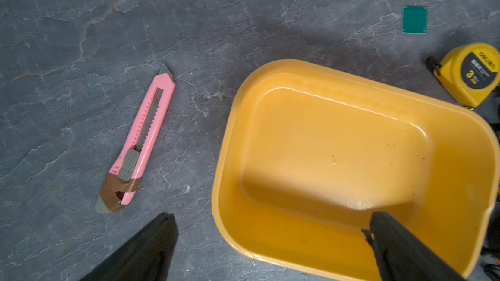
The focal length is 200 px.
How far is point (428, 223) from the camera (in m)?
0.226
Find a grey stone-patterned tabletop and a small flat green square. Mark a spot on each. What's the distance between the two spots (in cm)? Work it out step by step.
Grey stone-patterned tabletop: pixel (71, 30), depth ≈ 22.4 cm
Small flat green square: pixel (414, 19), depth ≈ 23.7 cm
Offset in the image plane ≈ 39.1 cm
Depth offset = 23.7 - 22.4 = 1.3 cm
Distance = √(offset in the image plane² + depth offset²) = √(39.1² + 1.3²) = 39.1 cm
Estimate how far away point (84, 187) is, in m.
0.230
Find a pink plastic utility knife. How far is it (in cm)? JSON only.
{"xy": [140, 136], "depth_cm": 22.2}
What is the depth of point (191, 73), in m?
0.230
